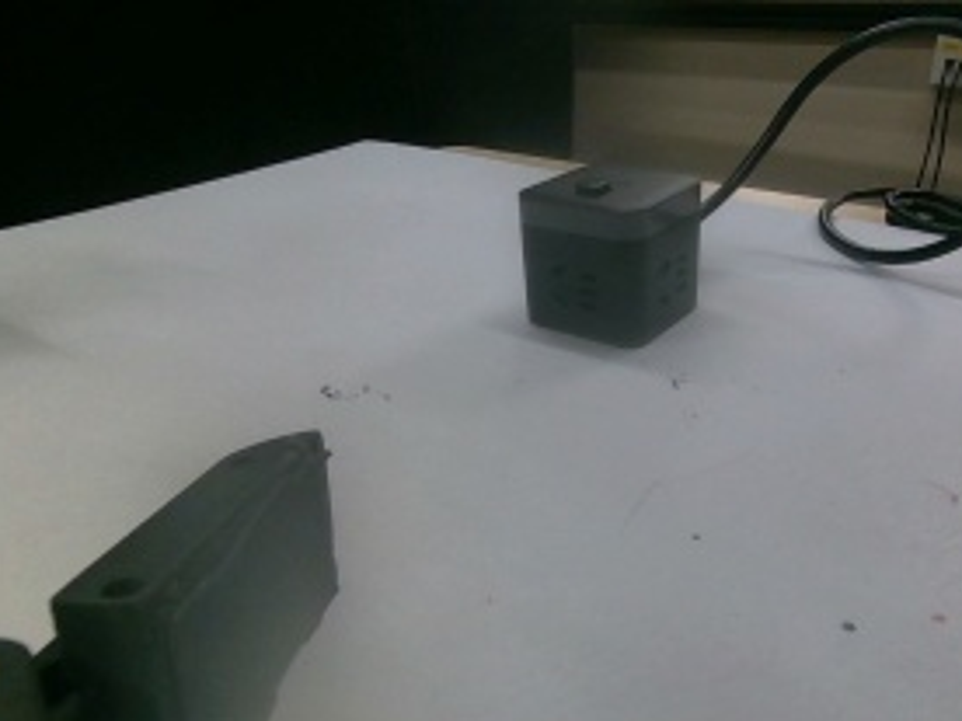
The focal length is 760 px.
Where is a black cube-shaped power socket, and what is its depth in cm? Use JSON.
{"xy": [611, 217], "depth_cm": 28.2}
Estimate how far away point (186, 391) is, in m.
0.290
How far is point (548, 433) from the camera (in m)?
0.256
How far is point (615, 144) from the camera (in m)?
1.755
